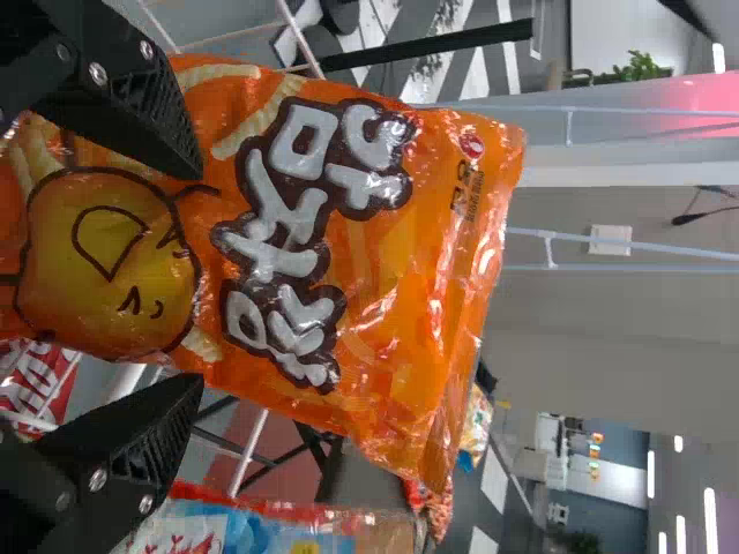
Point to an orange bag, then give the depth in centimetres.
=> (381,266), 17.0 centimetres
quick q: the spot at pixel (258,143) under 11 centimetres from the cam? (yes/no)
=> no
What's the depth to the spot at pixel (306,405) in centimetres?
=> 16.7 centimetres
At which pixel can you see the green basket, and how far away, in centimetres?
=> I can't find the green basket in this picture.
